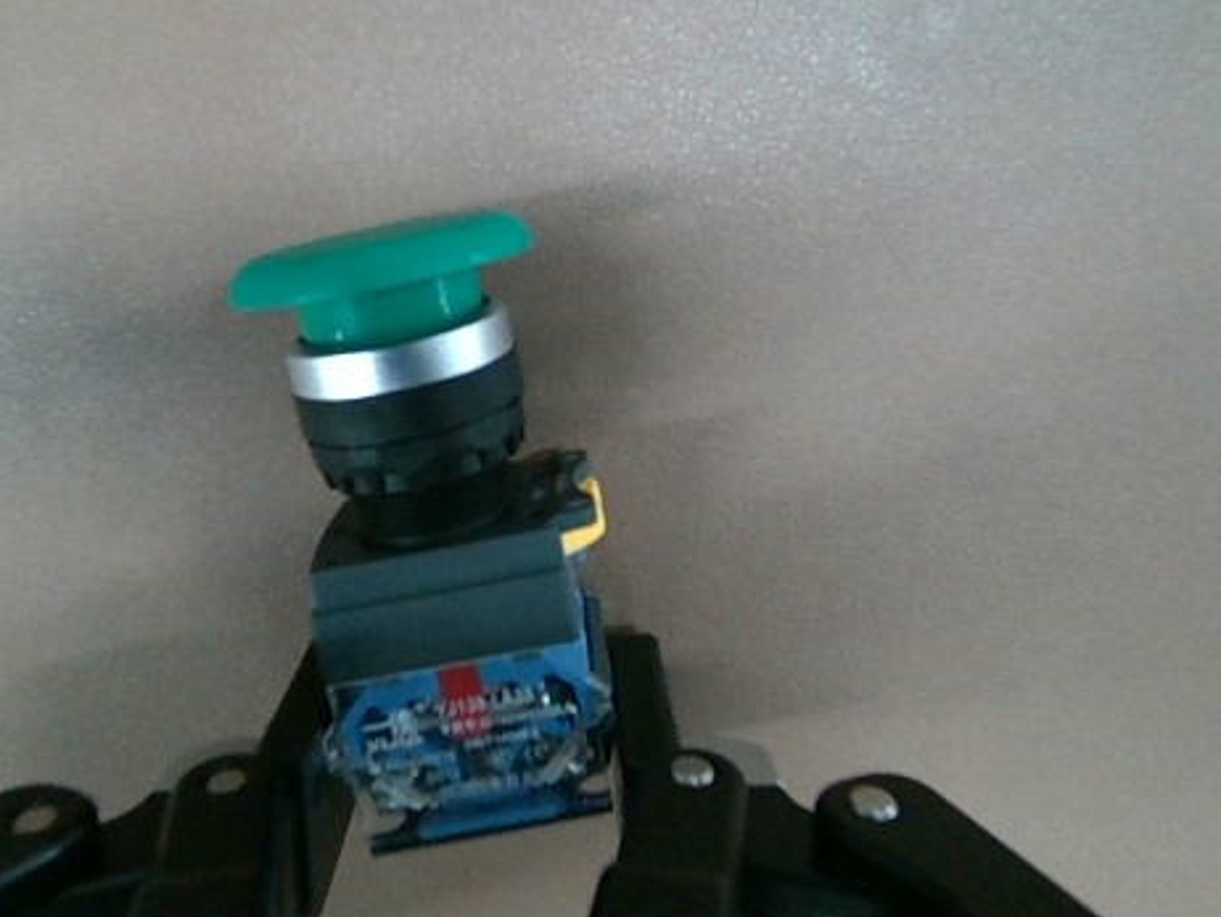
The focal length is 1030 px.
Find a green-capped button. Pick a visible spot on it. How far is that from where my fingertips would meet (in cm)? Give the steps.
Where the fingertips would meet: pixel (483, 688), depth ≈ 16.4 cm
Green-capped button: pixel (395, 284), depth ≈ 12.7 cm
Forward = object depth - fingertip depth = 12.7 - 16.4 = -3.7 cm
Right of the fingertips ≈ -0.8 cm
Down from the fingertips ≈ -6.4 cm
Straight-line distance = sqrt(forward^2 + right^2 + down^2) = sqrt((-3.7)^2 + (-0.8)^2 + (-6.4)^2) = 7.4 cm
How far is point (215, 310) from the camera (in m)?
0.15
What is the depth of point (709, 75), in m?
0.15
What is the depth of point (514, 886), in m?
0.16
